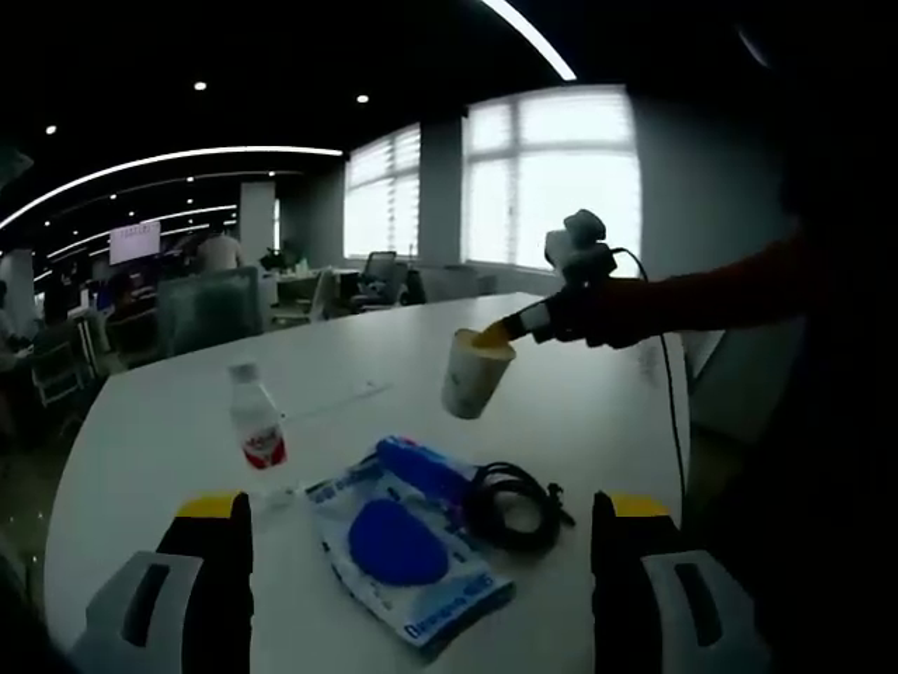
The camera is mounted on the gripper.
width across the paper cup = 5.6 centimetres.
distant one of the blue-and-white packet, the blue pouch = The blue pouch.
